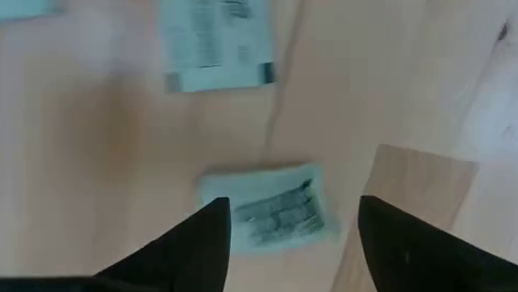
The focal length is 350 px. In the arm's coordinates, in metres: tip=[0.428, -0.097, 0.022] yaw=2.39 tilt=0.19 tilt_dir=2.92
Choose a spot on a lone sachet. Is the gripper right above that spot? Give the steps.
Lone sachet: pixel (270, 210)
Spot straight below the gripper: (284, 188)
Offset right in the image ≈ -0.005 m
Offset up in the image ≈ -0.008 m
Image right, in the arm's axes = (cos(yaw), sin(yaw)) = (cos(2.39), sin(2.39)) = (-0.731, 0.683)
Image up, in the arm's axes = (-sin(yaw), cos(yaw)) = (-0.683, -0.731)
Move = offset right × image right + offset up × image up = -0.005 × (-0.731, 0.683) + (-0.008) × (-0.683, -0.731) = (0.009, 0.002) m
New position = tip + move = (0.428, -0.097) + (0.009, 0.002) = (0.437, -0.095) m
Distance to move = √(0.009² + 0.002²) = 0.009 m
Lined up (within 0.02 m)? 0.009 < 0.02, so yes
